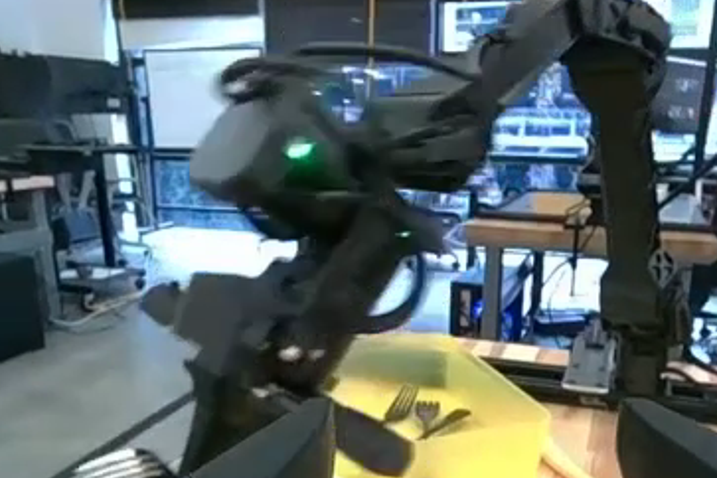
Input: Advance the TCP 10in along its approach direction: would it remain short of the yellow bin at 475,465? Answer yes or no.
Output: yes
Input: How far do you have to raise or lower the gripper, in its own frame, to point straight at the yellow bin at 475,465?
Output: down: 9.3in
